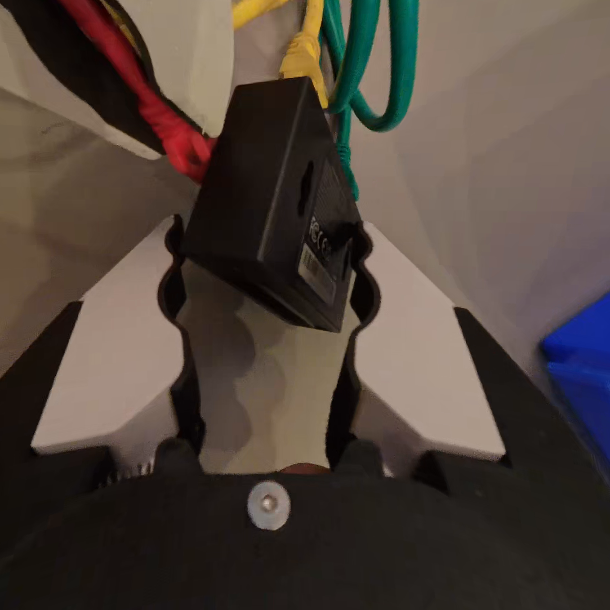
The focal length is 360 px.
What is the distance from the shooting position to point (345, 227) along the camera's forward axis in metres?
0.131

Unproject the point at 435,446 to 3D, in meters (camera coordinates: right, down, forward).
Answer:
(0.021, 0.023, 0.068)

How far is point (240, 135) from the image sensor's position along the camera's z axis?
89 mm

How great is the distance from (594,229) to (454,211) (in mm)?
73

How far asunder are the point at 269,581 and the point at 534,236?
0.645ft

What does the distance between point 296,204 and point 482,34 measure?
0.551 feet

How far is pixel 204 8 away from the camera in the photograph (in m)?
0.056

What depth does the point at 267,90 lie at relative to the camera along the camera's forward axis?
8.9 cm

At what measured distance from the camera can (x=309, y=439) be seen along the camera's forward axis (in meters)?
0.180

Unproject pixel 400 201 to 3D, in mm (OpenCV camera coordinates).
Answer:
(45, -52, 178)

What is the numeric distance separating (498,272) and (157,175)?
17.2 cm

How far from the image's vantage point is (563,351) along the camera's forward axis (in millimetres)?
178

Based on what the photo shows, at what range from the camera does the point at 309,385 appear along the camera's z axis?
0.583ft

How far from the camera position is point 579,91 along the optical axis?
0.188 metres

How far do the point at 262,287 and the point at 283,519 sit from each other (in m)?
0.055

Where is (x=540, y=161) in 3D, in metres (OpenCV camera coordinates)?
(0.117, -0.074, 0.188)

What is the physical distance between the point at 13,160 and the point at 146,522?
0.175m

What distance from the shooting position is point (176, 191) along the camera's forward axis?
15.9 centimetres
